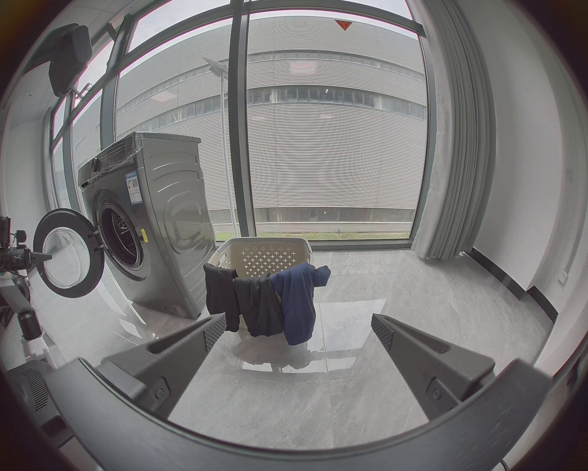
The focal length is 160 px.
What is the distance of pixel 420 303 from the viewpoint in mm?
711

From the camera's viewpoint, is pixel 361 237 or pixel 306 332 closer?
pixel 306 332

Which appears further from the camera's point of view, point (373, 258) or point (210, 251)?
point (373, 258)

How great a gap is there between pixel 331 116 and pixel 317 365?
1.391 metres

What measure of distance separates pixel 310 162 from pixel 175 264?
102.3cm

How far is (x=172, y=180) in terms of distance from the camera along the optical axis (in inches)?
20.64

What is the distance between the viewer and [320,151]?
104.5cm

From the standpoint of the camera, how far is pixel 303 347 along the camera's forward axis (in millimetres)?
575

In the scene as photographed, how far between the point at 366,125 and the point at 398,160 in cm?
37.0

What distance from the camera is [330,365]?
1.624 ft

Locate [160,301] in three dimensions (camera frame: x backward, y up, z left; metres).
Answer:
(-0.613, -0.327, 0.665)

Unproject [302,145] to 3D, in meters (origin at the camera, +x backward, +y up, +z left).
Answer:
(-1.030, 0.627, -0.055)

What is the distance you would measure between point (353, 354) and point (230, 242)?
2.335 ft

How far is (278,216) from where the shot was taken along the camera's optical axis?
1.257 m

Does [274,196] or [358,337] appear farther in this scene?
[274,196]

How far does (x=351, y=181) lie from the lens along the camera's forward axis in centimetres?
113.2

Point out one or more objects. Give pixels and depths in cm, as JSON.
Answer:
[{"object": "basket", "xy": [260, 254], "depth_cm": 74.5}, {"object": "clothes", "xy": [264, 301], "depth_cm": 47.8}]

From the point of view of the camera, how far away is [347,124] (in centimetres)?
95.2
